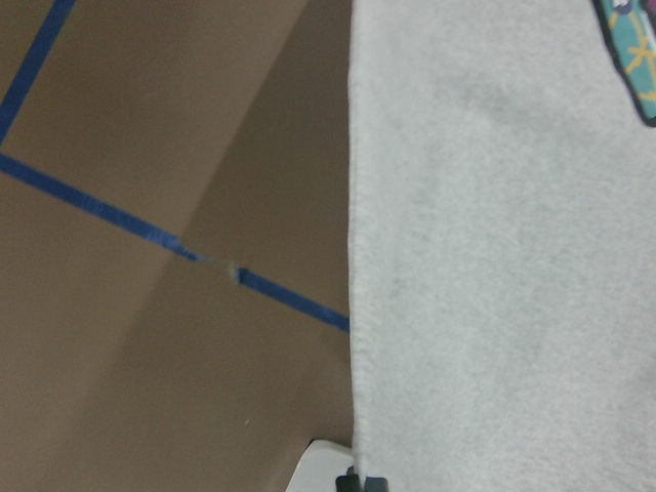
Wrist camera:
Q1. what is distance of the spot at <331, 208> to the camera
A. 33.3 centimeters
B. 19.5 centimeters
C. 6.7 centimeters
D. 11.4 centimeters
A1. A

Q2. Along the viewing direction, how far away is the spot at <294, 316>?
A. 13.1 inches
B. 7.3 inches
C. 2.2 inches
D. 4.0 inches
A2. A

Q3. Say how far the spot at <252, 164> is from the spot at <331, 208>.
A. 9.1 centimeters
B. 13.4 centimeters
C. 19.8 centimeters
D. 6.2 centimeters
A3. D

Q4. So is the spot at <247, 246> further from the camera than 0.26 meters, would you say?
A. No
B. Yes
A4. B

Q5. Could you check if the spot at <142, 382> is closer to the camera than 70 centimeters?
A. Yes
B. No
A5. A

